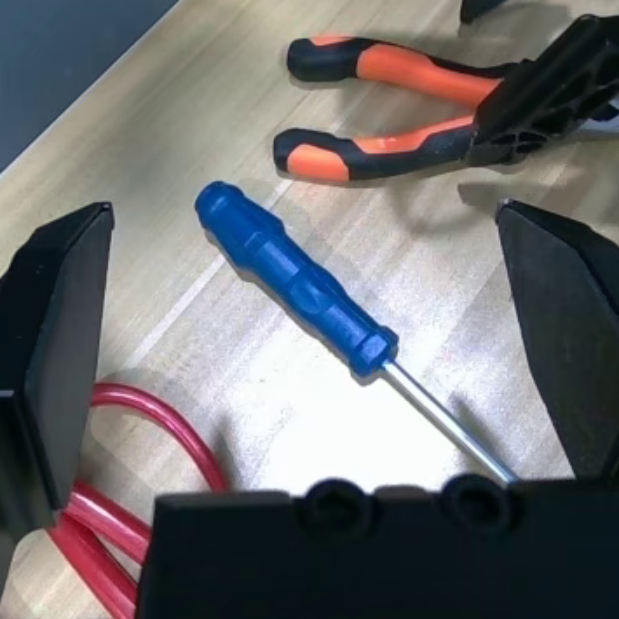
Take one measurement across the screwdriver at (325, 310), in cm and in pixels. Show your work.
Real size ~ 12.9 cm
Edges: (203, 190), (479, 462)
Size in pixels = sqrt((479 - 203)**2 + (462 - 190)**2) = 388 px
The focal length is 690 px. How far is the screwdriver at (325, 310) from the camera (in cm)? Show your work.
Depth = focal length * real size / size in pixels = 690 * 12.9 / 388 = 22.9 cm
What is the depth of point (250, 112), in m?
0.281
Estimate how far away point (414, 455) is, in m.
0.216
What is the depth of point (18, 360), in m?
0.082
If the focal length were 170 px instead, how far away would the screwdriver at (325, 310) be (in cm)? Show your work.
Depth = focal length * real size / size in pixels = 170 * 12.9 / 388 = 5.7 cm
